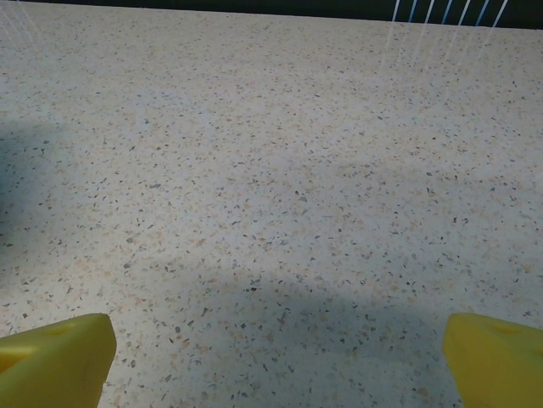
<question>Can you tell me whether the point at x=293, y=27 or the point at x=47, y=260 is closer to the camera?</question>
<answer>point at x=47, y=260</answer>
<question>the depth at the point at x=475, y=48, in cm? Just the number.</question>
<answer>33.6</answer>
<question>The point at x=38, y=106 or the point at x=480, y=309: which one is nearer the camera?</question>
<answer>point at x=480, y=309</answer>
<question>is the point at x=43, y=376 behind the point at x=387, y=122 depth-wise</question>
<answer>No.</answer>
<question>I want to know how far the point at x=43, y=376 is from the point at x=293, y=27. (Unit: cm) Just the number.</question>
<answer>39.3</answer>
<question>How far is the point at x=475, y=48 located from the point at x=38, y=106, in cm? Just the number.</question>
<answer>42.3</answer>
